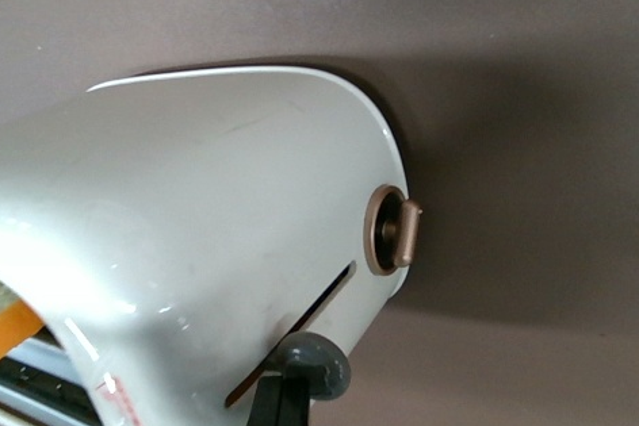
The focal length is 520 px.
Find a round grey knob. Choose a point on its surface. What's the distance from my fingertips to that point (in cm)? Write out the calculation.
Where the fingertips would meet: pixel (288, 395), depth: about 15.5 cm
Round grey knob: pixel (307, 356), depth: about 15.3 cm
Ahead = object depth - fingertip depth = 15.3 - 15.5 = -0.2 cm
Right of the fingertips: about 0.6 cm
Down from the fingertips: about -1.2 cm
Distance = sqrt(ahead^2 + right^2 + down^2) = sqrt((-0.2)^2 + 0.6^2 + (-1.2)^2) = 1.4 cm
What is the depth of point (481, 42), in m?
0.215
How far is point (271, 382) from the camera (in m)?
0.147
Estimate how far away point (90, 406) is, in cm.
20.5
